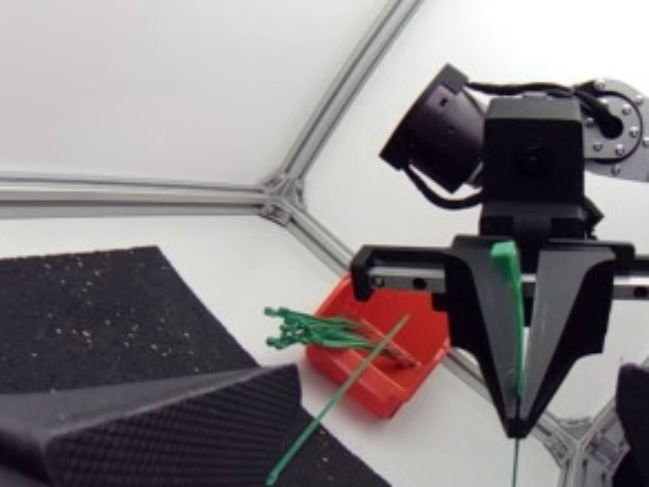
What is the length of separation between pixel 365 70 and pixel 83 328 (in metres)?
0.650

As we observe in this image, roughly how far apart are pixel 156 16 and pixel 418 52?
0.472 meters

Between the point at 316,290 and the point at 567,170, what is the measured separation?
0.622 metres

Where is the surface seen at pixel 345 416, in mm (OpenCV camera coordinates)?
(18, 198, 556)

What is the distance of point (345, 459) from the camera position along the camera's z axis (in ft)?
1.562

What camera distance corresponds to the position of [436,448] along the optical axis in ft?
1.916

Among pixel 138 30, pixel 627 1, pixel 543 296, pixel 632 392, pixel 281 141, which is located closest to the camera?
pixel 632 392

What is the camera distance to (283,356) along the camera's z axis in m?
0.595

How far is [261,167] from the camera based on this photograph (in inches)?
35.75

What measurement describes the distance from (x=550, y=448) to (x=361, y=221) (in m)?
0.510

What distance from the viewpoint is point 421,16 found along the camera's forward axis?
826 mm

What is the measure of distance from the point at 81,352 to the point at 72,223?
0.227 m

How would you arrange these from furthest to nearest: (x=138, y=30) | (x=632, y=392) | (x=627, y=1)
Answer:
(x=627, y=1)
(x=138, y=30)
(x=632, y=392)

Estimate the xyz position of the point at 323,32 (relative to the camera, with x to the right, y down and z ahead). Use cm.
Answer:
(-1.5, -34.3, 77.9)

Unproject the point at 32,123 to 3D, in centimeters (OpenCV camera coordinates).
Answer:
(-35.5, -13.4, 51.3)

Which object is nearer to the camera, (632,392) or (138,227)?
(632,392)

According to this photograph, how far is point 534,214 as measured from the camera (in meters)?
0.207

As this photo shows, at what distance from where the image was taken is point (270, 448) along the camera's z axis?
99 millimetres

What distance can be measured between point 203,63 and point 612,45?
62.2cm

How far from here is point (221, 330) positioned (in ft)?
1.829

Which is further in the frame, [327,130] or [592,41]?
[327,130]

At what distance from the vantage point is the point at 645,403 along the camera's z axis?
7.7 centimetres
